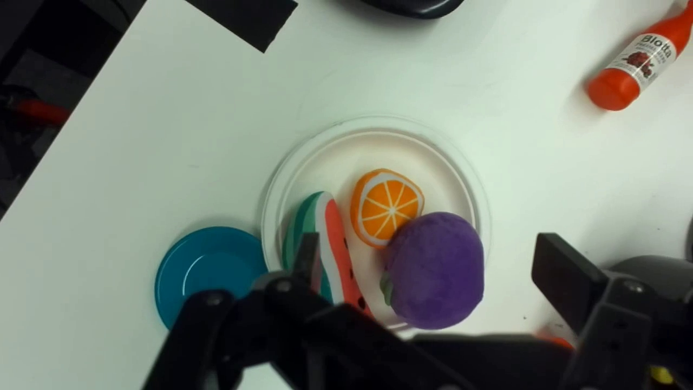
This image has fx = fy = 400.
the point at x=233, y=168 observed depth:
32 centimetres
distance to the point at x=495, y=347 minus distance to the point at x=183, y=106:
-23 centimetres
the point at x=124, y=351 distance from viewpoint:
32 centimetres
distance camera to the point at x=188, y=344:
9 centimetres
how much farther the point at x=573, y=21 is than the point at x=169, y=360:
24 centimetres
